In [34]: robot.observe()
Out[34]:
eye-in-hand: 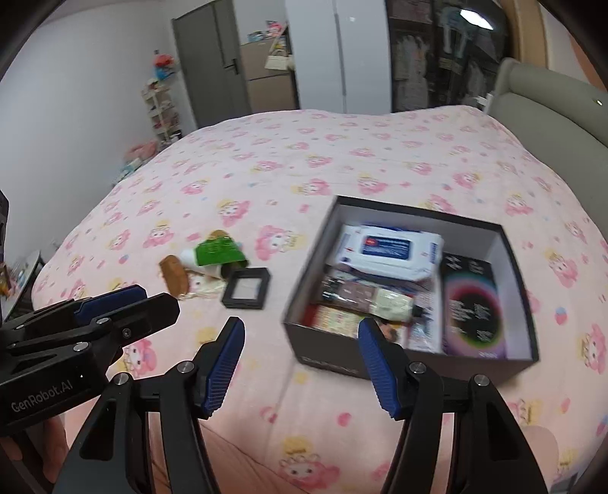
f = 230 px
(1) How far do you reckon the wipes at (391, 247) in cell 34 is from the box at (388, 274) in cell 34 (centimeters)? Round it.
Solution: ~5 centimetres
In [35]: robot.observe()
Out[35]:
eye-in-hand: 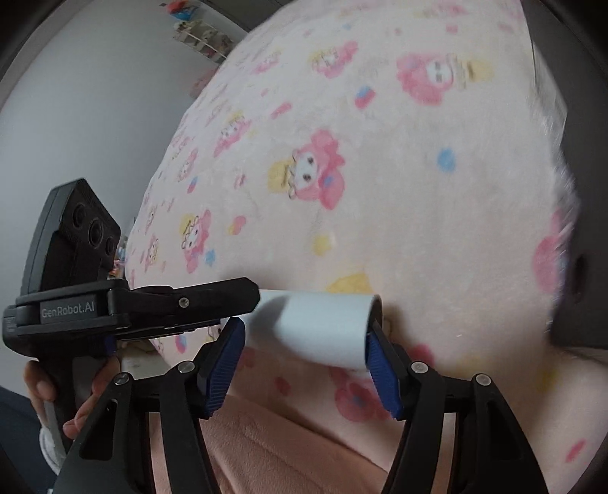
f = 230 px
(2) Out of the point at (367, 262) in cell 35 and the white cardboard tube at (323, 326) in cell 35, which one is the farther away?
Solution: The point at (367, 262) in cell 35
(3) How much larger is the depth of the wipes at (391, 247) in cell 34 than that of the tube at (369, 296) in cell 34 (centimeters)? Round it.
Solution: ~5 centimetres
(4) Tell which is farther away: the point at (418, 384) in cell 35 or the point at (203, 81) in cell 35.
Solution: The point at (203, 81) in cell 35
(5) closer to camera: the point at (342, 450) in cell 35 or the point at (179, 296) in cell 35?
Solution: The point at (179, 296) in cell 35
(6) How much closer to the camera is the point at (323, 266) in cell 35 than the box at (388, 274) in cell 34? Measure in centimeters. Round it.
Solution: 13 centimetres
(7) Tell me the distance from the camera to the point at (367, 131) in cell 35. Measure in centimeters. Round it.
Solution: ~18 centimetres
